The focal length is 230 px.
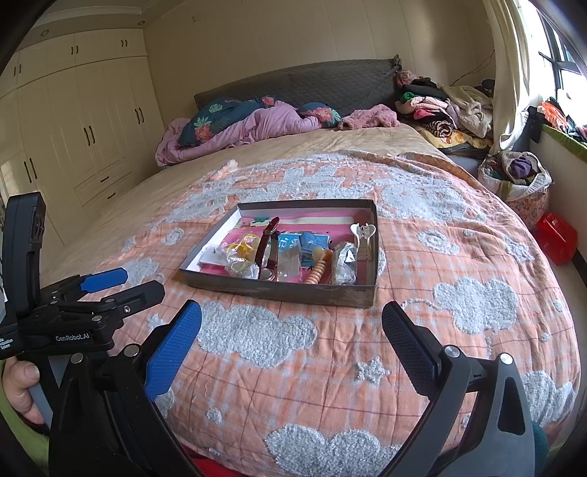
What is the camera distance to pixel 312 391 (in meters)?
0.19

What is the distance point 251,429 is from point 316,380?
0.297ft

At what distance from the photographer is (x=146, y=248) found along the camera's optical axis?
49.9 cm

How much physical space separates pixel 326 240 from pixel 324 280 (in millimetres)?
93

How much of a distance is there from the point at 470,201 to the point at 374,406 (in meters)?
0.47

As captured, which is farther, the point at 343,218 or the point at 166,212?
the point at 166,212

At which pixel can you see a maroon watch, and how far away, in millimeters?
(265,249), 315 millimeters

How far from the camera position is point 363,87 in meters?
1.59

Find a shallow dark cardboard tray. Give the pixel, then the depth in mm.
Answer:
(279, 291), 288 mm

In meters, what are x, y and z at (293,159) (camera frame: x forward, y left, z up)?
(0.870, -0.008, 0.329)

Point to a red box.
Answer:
(555, 238)

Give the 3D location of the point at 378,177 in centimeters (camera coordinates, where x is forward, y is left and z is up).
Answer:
(58.9, -24.5, 18.0)

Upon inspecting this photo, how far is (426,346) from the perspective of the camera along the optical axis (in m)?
0.07

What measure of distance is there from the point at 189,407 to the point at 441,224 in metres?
0.51

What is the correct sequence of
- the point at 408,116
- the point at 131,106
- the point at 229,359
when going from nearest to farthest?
the point at 229,359, the point at 408,116, the point at 131,106

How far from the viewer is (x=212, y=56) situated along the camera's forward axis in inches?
70.20

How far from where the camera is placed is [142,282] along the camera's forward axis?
383 mm

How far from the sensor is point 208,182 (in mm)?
794

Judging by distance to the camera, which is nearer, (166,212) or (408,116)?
(166,212)

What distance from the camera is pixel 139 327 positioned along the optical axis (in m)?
0.29

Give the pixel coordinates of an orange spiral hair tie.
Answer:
[318, 273]
